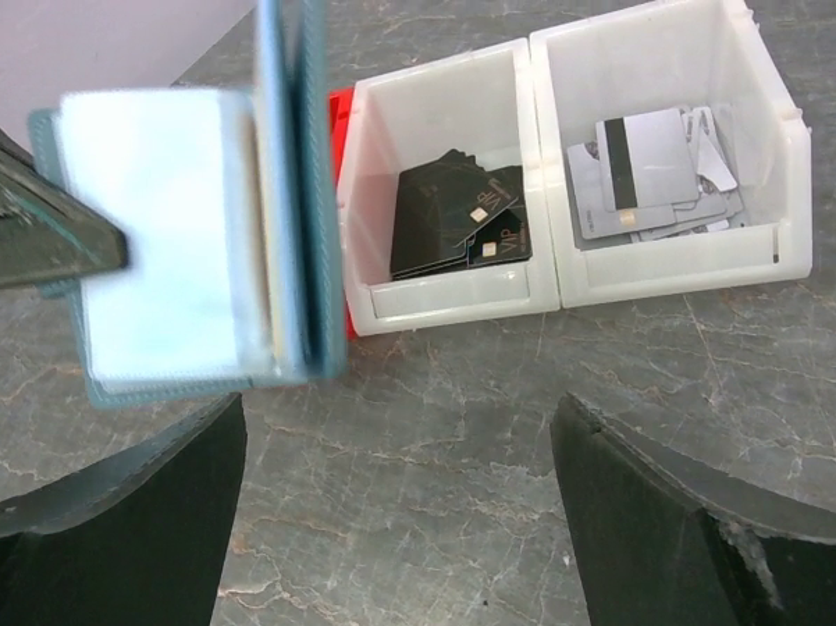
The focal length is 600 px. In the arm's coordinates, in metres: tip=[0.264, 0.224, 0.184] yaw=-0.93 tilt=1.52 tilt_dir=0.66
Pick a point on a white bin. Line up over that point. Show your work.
White bin: at (664, 54)
Spot straight below the gripper: (514, 578)
Gap right in the image ≈ 0.135 m
Gap up in the image ≈ 0.291 m
Image right, in the arm's axes = (cos(yaw), sin(yaw)) = (cos(-0.93), sin(-0.93)) = (0.598, -0.802)
Image up, in the arm's axes = (-sin(yaw), cos(yaw)) = (0.802, 0.598)
Move = gap right × image right + gap up × image up = 0.135 × (0.598, -0.802) + 0.291 × (0.802, 0.598) = (0.314, 0.066) m
Target = tip + move = (0.264, 0.224) + (0.314, 0.066) = (0.578, 0.290) m
Distance to move = √(0.314² + 0.066²) = 0.321 m
Lined up before the move (within 0.02 m)? 0.321 ≥ 0.02, so no
